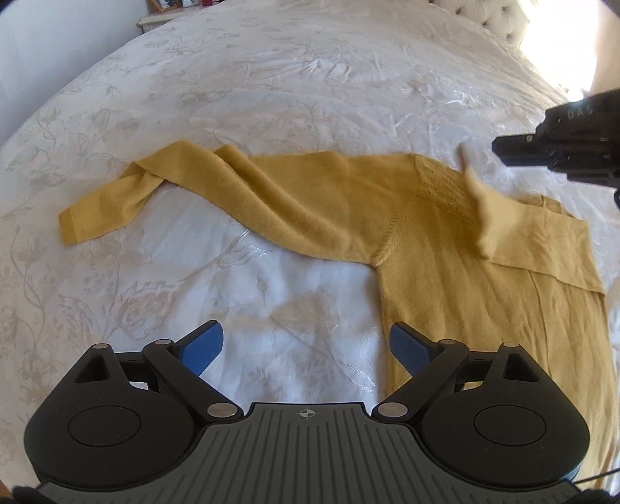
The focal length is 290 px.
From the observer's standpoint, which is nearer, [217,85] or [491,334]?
[491,334]

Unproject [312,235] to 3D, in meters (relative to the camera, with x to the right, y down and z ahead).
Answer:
(0.006, -0.021, 0.261)

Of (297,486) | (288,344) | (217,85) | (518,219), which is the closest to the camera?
(297,486)

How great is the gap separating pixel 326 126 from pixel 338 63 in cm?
26.7

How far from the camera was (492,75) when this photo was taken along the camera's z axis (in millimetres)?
669

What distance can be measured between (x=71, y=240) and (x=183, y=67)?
421 millimetres

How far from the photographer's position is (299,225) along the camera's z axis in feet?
0.864

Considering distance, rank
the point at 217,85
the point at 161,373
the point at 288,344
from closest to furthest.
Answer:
the point at 161,373 → the point at 288,344 → the point at 217,85

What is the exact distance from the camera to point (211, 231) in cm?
25.5

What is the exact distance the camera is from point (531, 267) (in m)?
0.271

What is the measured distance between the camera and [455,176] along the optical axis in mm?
335

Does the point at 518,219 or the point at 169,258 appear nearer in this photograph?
the point at 169,258

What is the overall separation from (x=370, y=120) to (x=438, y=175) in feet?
0.413

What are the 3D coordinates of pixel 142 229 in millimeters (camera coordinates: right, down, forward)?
(-160, -28, 248)

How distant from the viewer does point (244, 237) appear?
0.841 feet

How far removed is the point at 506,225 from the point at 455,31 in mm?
1100

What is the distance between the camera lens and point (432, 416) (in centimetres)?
5.6

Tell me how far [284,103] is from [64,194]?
12.70 inches

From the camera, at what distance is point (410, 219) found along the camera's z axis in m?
0.288

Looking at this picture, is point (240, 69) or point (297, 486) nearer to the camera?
point (297, 486)

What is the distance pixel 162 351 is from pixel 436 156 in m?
0.395

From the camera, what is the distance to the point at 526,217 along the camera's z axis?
1.037 feet

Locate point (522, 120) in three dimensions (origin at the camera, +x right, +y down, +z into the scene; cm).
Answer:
(54.5, -34.7, 50.8)
